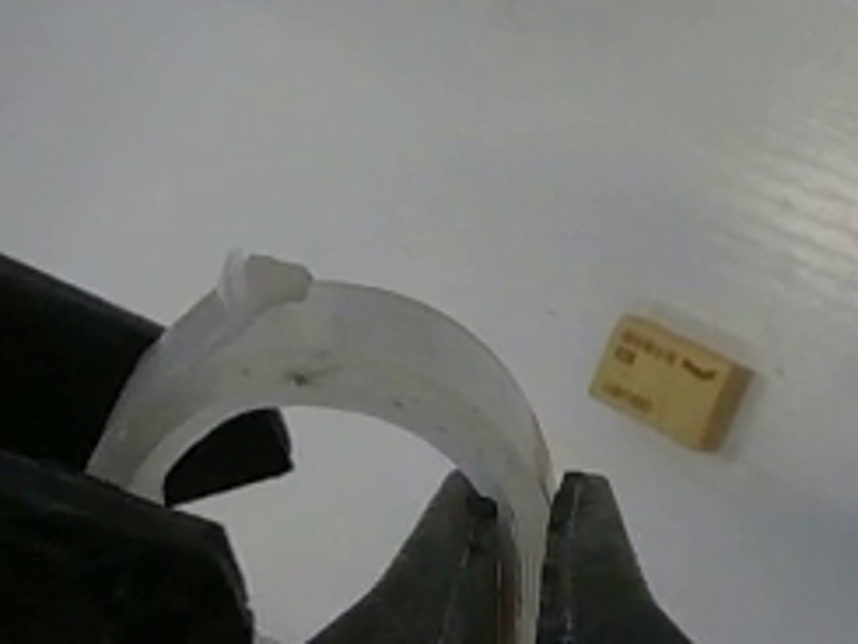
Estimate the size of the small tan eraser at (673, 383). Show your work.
Actual size ≈ 3.4 cm
Endpoints: (608, 351), (733, 413)
Apparent size = √((733 - 608)² + (413 - 351)²) = 140 px
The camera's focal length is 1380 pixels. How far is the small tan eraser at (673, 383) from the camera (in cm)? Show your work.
Depth = focal length · actual size / apparent size = 1380 · 3.4 / 140 = 33.5 cm
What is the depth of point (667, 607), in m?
0.323
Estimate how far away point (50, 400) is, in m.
0.150
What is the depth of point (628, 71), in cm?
34.8
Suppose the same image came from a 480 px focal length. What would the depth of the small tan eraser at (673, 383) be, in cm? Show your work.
Depth = focal length · actual size / apparent size = 480 · 3.4 / 140 = 11.7 cm
